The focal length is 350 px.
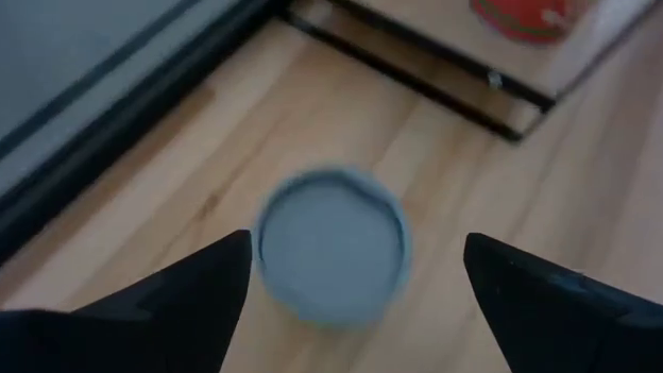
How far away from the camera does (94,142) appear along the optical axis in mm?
200

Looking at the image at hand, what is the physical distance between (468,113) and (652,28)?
7.78 inches

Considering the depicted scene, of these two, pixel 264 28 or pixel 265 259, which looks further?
pixel 264 28

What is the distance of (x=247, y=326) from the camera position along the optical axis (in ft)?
0.570

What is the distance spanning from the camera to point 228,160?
21.3 cm

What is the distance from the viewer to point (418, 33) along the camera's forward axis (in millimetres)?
208

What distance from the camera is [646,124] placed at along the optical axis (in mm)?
238

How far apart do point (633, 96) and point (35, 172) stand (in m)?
0.392

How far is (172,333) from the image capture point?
0.062 meters

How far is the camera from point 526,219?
20.4 centimetres

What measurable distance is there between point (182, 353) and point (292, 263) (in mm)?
71

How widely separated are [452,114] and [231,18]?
171mm

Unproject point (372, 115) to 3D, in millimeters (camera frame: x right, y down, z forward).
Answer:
(28, -48, 232)

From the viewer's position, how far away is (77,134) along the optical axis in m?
0.197

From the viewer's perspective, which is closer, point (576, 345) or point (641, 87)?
point (576, 345)

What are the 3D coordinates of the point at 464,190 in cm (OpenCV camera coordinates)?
(8.2, 0.3, 21.1)

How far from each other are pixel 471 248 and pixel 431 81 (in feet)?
0.505

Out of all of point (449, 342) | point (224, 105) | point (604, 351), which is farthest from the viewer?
point (224, 105)

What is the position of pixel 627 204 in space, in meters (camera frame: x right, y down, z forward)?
(0.185, 0.011, 0.211)

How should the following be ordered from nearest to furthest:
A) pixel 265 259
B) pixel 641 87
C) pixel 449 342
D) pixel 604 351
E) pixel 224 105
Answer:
pixel 604 351 < pixel 265 259 < pixel 449 342 < pixel 224 105 < pixel 641 87

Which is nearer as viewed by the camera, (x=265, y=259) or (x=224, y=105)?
(x=265, y=259)

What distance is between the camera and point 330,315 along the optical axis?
12.7cm

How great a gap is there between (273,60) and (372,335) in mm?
193
